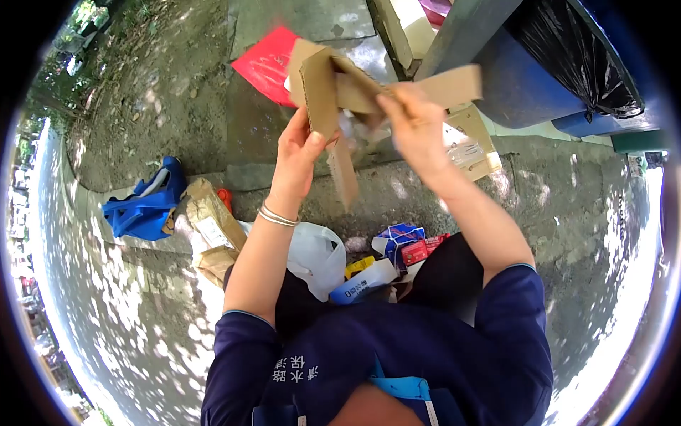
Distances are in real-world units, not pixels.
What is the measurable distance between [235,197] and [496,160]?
30.49 inches

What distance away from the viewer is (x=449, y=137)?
506 millimetres

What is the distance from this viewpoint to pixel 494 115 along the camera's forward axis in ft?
1.79

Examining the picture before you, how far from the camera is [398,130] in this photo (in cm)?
24.6

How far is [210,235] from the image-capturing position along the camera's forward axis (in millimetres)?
555

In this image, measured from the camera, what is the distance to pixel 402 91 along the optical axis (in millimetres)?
225

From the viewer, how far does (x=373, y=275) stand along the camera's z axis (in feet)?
1.70

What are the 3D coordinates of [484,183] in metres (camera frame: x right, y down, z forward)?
(0.478, -0.099, 0.613)

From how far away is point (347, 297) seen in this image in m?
0.50

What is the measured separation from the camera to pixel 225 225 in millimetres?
554

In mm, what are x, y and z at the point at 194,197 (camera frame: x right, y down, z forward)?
(-427, -47, 540)

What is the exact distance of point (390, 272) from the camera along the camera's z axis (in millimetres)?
523

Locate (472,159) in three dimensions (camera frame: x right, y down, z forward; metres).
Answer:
(0.349, -0.143, 0.496)
